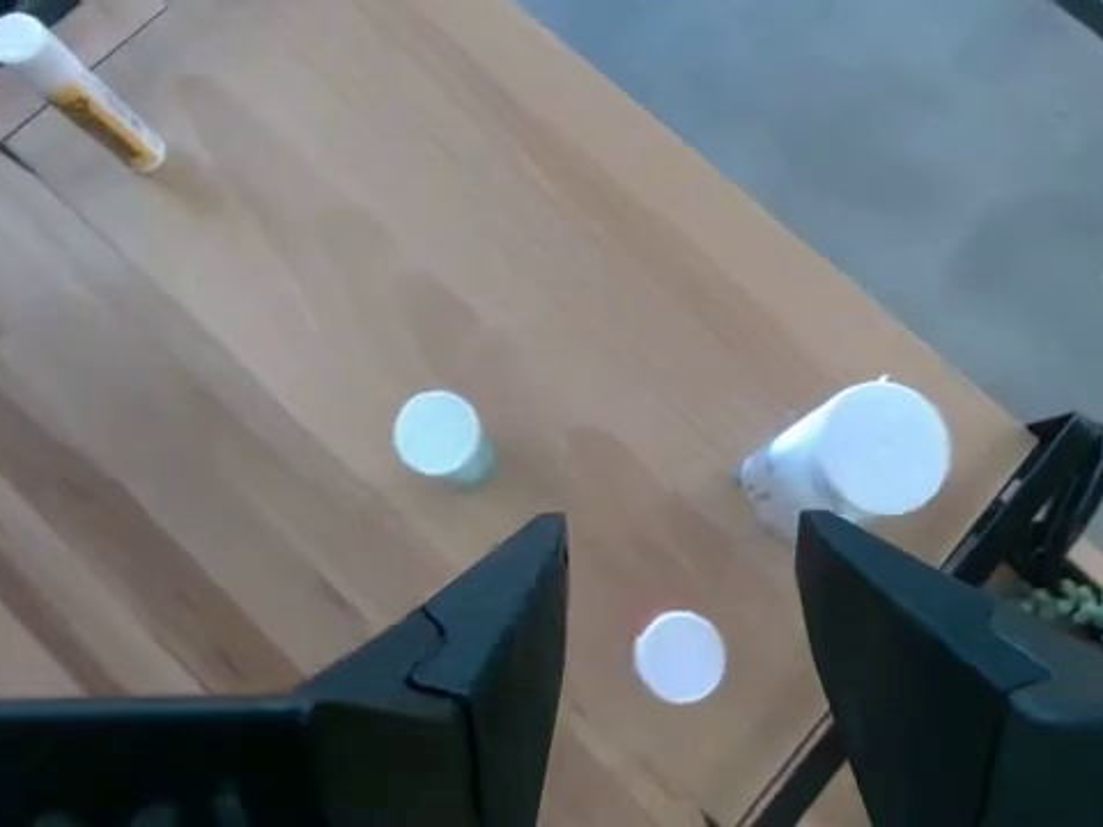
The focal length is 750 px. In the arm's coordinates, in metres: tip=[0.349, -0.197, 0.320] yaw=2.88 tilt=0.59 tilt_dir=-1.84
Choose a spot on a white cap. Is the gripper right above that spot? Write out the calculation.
White cap: pixel (679, 644)
Where the gripper would land: (651, 572)
Offset right in the picture ≈ 0.006 m
Offset up in the picture ≈ -0.023 m
Picture right, in the arm's axes = (cos(yaw), sin(yaw)) = (cos(2.88), sin(2.88)) = (-0.966, 0.259)
Picture up, in the arm's axes = (-sin(yaw), cos(yaw)) = (-0.259, -0.966)
Move = offset right * picture right + offset up * picture up = 0.006 * (-0.966, 0.259) + (-0.023) * (-0.259, -0.966) = (0.000, 0.024) m
New position = tip + move = (0.349, -0.197) + (0.000, 0.024) = (0.349, -0.173) m
Length of the move = sqrt(0.000^2 + 0.024^2) = 0.024 m
Lined up (within 0.02 m)? 0.024 >= 0.02, so no
